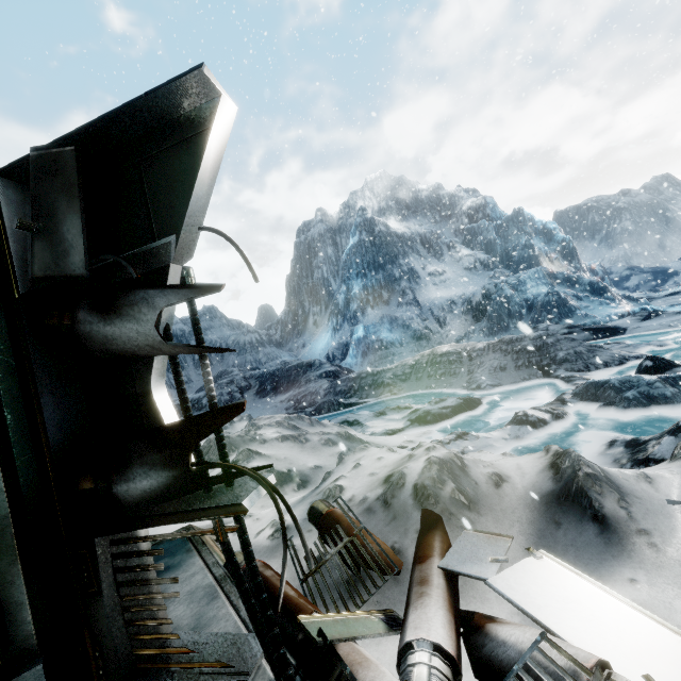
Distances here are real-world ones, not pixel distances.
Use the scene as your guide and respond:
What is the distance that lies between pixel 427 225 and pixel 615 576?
5234cm

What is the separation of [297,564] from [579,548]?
2.14 meters

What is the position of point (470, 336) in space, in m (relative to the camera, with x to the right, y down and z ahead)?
(10.44, -0.30, 27.27)

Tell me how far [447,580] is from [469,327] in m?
28.4

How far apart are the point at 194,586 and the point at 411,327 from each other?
89.3ft

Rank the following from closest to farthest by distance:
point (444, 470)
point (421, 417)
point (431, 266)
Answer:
point (444, 470)
point (421, 417)
point (431, 266)

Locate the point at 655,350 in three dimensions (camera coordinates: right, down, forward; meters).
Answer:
(11.02, 0.35, 11.89)

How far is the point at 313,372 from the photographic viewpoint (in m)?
20.5

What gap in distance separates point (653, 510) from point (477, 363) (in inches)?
487

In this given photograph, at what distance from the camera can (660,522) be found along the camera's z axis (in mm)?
2451

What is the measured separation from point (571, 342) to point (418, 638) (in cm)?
1365

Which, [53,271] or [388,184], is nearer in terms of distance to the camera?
[53,271]

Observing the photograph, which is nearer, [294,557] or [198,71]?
[198,71]

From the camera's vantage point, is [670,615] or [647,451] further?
[647,451]

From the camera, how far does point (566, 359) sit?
1158 centimetres

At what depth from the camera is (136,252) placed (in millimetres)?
1522

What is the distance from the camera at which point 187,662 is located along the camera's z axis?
1.61m

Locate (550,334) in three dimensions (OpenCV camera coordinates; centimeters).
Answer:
(808, -22, 1309)

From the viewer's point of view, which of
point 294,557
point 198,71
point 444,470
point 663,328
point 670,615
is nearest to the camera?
point 198,71

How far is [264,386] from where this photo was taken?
21.5m

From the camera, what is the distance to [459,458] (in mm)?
3516

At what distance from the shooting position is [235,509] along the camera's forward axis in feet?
4.79

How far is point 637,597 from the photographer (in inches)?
77.3
